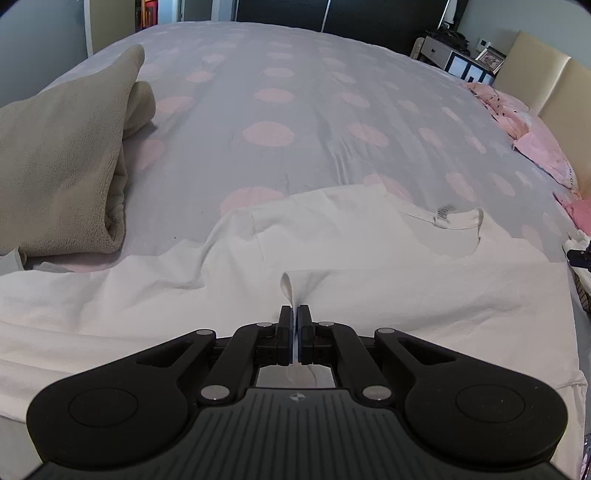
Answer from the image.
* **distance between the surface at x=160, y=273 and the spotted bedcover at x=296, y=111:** 34 cm
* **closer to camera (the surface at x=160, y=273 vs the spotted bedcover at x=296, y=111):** the surface at x=160, y=273
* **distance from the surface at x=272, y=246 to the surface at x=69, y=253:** 19 cm
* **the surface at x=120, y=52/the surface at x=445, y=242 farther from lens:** the surface at x=120, y=52
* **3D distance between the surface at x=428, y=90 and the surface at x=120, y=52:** 100 cm
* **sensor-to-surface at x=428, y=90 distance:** 72 cm
